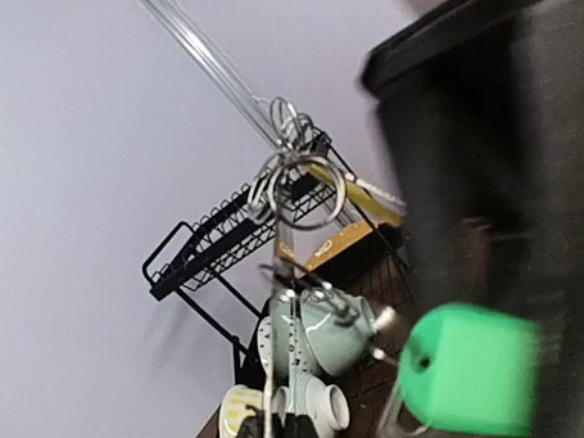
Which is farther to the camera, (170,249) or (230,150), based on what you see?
(230,150)

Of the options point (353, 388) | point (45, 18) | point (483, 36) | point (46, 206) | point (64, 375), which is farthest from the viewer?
point (45, 18)

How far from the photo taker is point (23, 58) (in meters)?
0.661

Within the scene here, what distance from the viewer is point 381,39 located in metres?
0.664

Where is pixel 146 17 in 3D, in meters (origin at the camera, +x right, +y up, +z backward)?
(-0.315, 0.443, -0.840)

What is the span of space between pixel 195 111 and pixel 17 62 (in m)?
0.375

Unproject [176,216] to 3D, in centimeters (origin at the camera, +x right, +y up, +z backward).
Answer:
(-21.0, 0.4, -76.5)

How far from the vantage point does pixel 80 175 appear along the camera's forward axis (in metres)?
0.681

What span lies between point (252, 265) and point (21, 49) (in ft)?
2.030

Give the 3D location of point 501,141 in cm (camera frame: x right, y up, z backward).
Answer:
(4.7, 1.7, -8.8)

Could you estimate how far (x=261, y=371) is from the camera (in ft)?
2.021

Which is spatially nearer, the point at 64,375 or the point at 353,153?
the point at 64,375

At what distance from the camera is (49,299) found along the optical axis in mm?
599

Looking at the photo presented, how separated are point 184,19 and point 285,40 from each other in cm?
25.2

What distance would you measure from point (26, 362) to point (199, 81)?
2.113 feet

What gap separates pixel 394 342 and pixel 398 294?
9.3 cm

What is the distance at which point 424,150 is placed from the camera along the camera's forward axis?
3.49 inches

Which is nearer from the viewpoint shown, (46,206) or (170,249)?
(46,206)

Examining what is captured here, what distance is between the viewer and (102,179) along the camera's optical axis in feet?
2.301

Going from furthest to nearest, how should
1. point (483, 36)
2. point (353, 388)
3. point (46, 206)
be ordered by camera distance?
point (46, 206) > point (353, 388) > point (483, 36)

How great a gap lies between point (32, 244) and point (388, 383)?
0.562m

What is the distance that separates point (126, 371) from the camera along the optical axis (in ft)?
2.092

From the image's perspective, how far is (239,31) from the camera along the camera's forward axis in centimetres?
80.4
